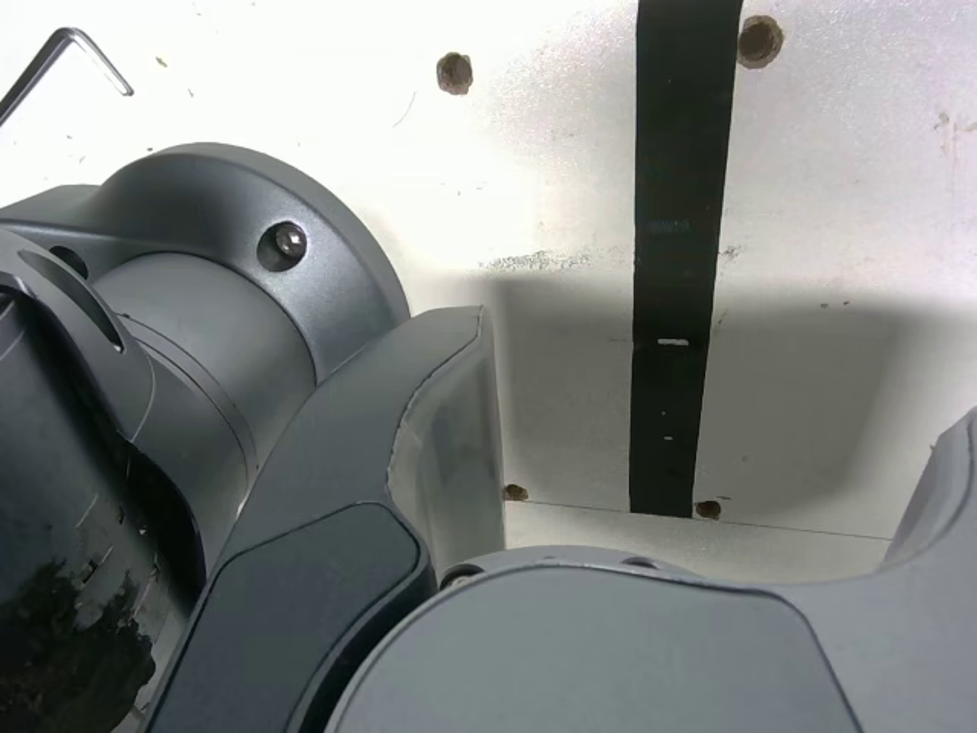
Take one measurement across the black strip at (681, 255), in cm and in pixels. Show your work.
Real span ≈ 1.9 cm
Opposite edges: (635, 252), (716, 259)
Apparent span = √((716 - 635)² + (259 - 252)²) = 81 px
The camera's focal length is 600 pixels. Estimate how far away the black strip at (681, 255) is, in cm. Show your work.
Distance = focal length · real span / apparent span = 600 · 1.9 / 81 = 14.1 cm
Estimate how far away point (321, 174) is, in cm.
15.8
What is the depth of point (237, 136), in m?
0.157
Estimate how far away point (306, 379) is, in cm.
16.2
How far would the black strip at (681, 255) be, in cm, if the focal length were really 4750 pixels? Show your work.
Distance = focal length · real span / apparent span = 4750 · 1.9 / 81 = 111.4 cm
